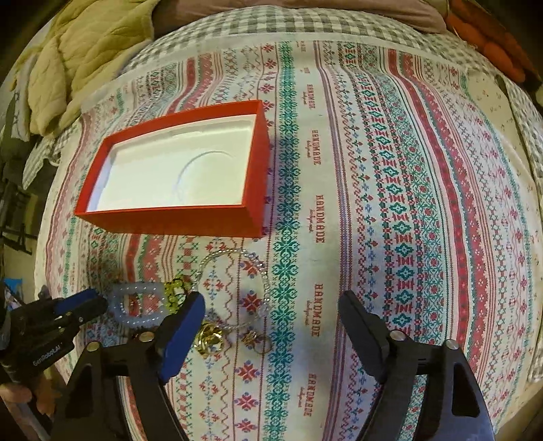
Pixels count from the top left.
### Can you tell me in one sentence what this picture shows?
An open red box with a white interior sits on a patterned cloth beside some jewelry-like loops and beads, with black gripper fingers reaching in from the bottom.

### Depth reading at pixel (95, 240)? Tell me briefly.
Along the camera's viewing axis, pixel (95, 240) is 18.0 cm out.

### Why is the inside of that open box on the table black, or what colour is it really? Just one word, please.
White

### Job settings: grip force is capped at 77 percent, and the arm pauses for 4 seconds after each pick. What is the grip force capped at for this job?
The grip force is capped at 77 percent.

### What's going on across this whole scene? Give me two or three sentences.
A table is covered with a cloth decorated in colorful stripes and small motifs, and an open box rests on it with its white inside empty. Several beaded or metallic loops lie near the box, close to two black gripper fingers. A yellow quilted cloth is visible in the upper left corner, and a black camera-like device is at the lower left.

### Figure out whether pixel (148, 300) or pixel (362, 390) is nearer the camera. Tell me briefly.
For pixel (362, 390) versus pixel (148, 300), closer to the camera is pixel (362, 390).

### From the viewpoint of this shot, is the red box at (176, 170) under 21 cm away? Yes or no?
yes

